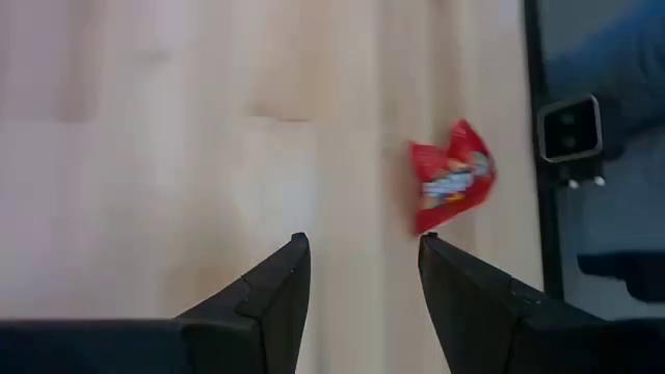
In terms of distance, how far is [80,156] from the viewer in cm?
18.3

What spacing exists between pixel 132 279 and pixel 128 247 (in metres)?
0.018

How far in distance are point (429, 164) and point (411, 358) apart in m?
0.132

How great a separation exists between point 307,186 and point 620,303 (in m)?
0.265

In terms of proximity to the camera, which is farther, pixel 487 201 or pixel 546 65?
pixel 546 65

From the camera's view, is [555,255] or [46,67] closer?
[46,67]

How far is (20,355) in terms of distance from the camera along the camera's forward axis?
1.43 inches

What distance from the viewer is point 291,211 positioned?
214 mm

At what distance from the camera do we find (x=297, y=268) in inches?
3.29

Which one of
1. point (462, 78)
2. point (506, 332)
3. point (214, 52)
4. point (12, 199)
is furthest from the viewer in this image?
point (462, 78)

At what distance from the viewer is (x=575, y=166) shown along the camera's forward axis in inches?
10.10

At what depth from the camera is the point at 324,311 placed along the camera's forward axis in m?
0.213

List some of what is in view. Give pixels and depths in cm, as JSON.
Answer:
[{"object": "red packet", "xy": [451, 187], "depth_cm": 23.4}]

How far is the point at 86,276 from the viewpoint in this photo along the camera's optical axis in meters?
0.177

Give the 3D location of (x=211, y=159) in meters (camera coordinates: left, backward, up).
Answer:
(0.075, -0.203, 0.019)

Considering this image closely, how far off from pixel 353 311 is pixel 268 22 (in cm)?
20.0

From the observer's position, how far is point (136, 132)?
193mm

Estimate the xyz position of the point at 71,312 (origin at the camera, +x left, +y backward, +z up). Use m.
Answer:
(0.138, -0.173, -0.063)
